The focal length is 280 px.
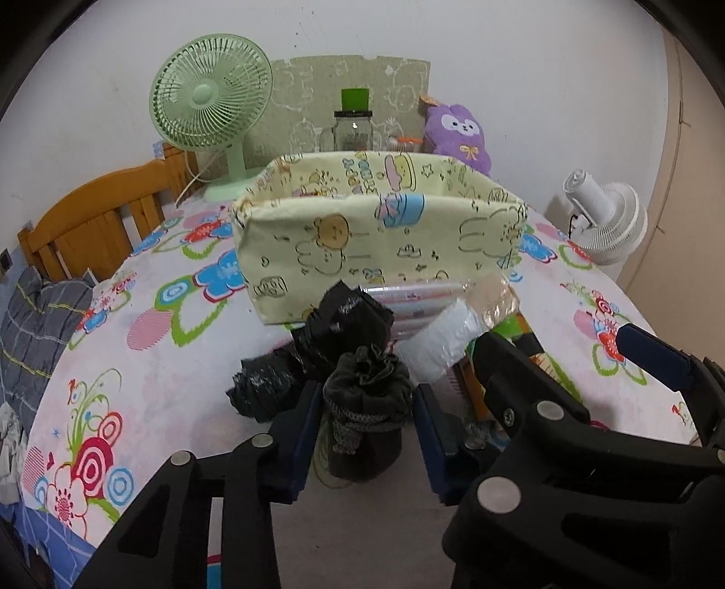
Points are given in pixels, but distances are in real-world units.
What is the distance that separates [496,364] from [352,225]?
4.26 inches

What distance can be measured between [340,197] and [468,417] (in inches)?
5.87

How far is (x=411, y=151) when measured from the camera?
1.670ft

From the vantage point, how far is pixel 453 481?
0.214 feet

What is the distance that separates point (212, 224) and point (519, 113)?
0.766 metres

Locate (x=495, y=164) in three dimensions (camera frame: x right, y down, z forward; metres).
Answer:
(0.352, -0.411, 0.614)

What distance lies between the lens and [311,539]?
10.3cm

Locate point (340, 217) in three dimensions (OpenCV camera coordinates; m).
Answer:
(-0.013, -0.055, 0.146)

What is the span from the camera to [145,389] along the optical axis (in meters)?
0.158

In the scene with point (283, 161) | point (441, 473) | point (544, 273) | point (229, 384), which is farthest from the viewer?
point (544, 273)

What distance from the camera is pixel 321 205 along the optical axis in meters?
0.142

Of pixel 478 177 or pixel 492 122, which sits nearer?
pixel 478 177

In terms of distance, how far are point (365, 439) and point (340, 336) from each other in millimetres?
54

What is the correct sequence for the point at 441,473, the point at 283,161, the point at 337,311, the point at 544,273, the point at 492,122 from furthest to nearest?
the point at 492,122
the point at 544,273
the point at 283,161
the point at 337,311
the point at 441,473

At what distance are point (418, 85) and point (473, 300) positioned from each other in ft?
1.991

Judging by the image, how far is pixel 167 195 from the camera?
1.769 ft

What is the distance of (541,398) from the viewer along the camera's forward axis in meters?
0.062

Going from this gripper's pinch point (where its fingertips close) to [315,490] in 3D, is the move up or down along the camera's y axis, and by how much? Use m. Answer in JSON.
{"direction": "down", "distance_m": 0.056}

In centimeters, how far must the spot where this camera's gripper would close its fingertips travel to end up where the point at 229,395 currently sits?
7.8

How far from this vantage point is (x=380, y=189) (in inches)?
10.91

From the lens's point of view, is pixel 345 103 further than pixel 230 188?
No

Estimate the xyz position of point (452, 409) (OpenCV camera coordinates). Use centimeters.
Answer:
(5.3, 5.7, 15.9)

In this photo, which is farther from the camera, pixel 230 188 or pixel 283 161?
pixel 230 188

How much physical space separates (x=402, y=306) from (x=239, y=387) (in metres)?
0.109

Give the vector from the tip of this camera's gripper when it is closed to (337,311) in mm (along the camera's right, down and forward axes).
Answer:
(-14, -38, 13)

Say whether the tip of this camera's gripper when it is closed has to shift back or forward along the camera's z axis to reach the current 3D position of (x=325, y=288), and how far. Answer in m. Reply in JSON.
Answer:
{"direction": "forward", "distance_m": 0.055}

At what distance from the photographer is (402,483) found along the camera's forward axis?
12.7 centimetres
